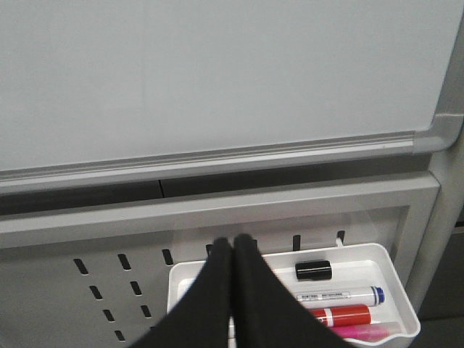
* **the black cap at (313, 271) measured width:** 19mm.
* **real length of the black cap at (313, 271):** 32mm.
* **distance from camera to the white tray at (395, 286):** 302mm.
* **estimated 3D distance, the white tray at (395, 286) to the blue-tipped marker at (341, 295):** 45mm.
